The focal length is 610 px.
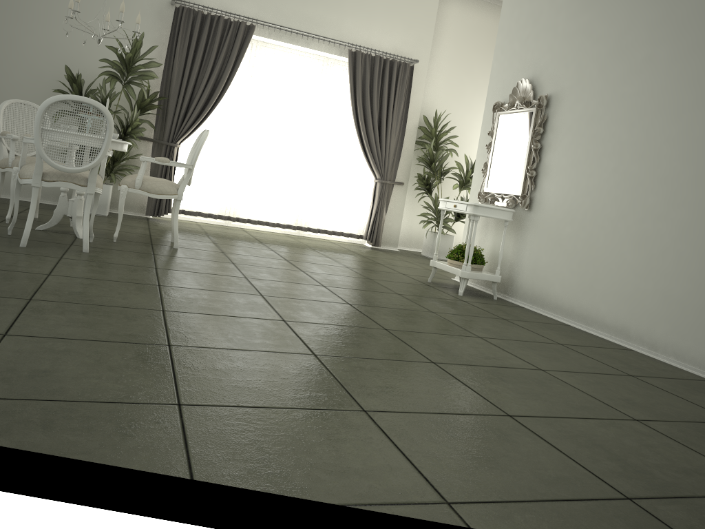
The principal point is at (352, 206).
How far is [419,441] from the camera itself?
1.88 meters

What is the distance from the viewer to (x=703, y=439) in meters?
2.37

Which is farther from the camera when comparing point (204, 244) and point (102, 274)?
point (204, 244)

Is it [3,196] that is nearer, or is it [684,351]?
[684,351]

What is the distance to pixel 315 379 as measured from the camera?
2.31 metres

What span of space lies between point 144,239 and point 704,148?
175 inches

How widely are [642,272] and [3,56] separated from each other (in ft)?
22.6

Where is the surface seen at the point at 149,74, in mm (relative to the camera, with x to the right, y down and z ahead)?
(-2278, -1493, 6829)

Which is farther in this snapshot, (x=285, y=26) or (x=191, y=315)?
(x=285, y=26)

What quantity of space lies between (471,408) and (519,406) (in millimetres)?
255

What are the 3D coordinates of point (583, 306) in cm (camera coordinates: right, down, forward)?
(173, 74, 454)

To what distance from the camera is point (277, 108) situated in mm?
7886

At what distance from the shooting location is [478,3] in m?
9.17

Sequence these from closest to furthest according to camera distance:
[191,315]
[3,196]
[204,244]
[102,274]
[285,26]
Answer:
[191,315] < [102,274] < [204,244] < [3,196] < [285,26]

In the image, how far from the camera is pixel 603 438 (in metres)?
2.19

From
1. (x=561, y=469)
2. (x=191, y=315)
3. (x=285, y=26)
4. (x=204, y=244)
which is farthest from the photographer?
(x=285, y=26)

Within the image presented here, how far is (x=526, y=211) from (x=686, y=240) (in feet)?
5.46

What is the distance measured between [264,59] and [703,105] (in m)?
5.34

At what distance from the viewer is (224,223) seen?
26.6ft

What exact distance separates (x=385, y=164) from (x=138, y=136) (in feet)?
10.5

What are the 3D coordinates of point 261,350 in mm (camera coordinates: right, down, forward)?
(-385, 609, 2584)

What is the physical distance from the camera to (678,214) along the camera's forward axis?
153 inches

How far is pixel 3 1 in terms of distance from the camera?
6847 millimetres
